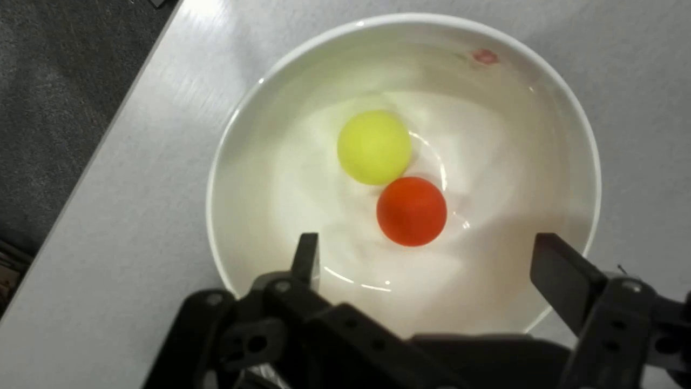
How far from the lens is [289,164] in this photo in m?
0.224

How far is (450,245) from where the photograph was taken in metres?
0.243

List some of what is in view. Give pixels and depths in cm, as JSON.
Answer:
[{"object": "white bowl", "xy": [513, 157], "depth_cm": 20.9}, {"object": "red ball", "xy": [412, 211], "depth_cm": 21.4}]

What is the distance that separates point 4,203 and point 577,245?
1.378m

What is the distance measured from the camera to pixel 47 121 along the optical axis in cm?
100.5

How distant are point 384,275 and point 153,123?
16.8 centimetres

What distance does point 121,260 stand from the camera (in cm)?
27.1

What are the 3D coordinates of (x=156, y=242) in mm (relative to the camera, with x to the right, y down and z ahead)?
(-128, 32, 266)

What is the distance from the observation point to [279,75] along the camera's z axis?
158mm

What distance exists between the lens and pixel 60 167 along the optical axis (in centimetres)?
105.2

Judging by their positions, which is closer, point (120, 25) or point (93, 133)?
point (120, 25)

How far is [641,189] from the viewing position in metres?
0.254

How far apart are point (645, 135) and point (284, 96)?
21.9 cm

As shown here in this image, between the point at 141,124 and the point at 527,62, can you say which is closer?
the point at 527,62

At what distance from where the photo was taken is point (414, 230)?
0.216m

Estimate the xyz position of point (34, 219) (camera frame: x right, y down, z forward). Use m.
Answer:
(-0.872, 0.066, 1.105)

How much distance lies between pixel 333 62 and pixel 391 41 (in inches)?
1.04

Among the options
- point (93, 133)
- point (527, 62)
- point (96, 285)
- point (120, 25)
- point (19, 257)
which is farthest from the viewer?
point (19, 257)
